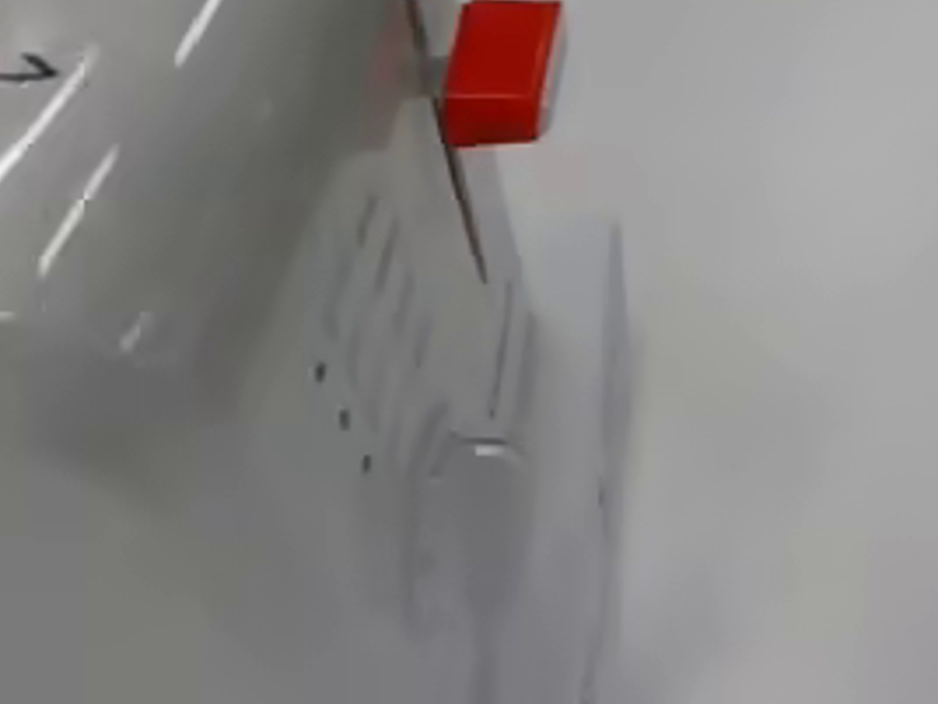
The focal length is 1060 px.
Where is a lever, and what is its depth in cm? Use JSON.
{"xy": [498, 71], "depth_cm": 20.5}
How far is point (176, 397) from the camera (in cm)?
13.4
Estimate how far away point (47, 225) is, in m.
0.129
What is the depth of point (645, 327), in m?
0.418
